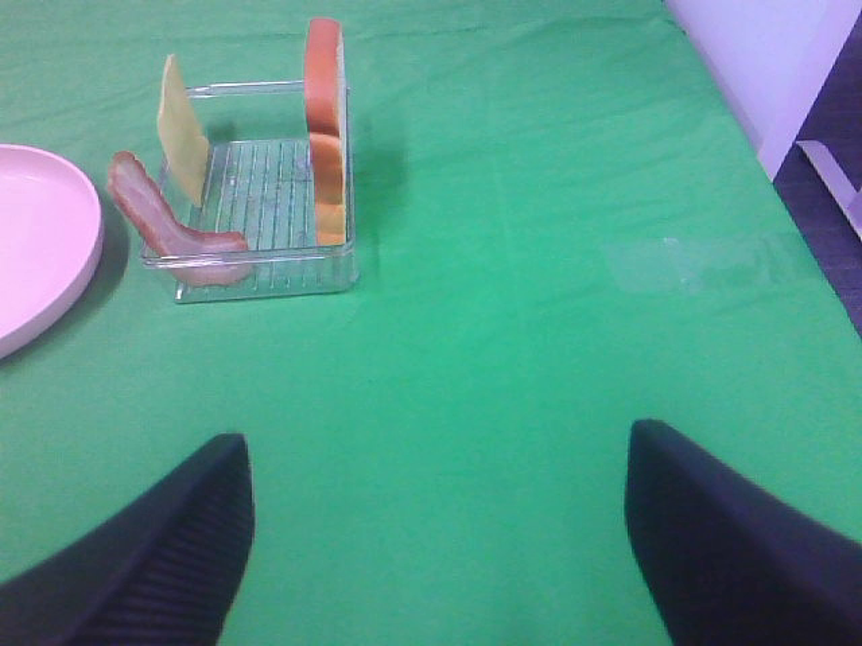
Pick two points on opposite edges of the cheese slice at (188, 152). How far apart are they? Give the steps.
Actual size ≈ 9.0 cm
Edges: (163, 77), (202, 195)
Apparent size = √((202 - 163)² + (195 - 77)²) = 124 px
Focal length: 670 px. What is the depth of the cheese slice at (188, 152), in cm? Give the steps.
Depth = focal length · actual size / apparent size = 670 · 9.0 / 124 = 48.6 cm
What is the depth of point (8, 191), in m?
0.515
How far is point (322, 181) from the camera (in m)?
0.441
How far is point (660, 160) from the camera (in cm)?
55.5
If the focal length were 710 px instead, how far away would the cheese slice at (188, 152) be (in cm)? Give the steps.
Depth = focal length · actual size / apparent size = 710 · 9.0 / 124 = 51.5 cm
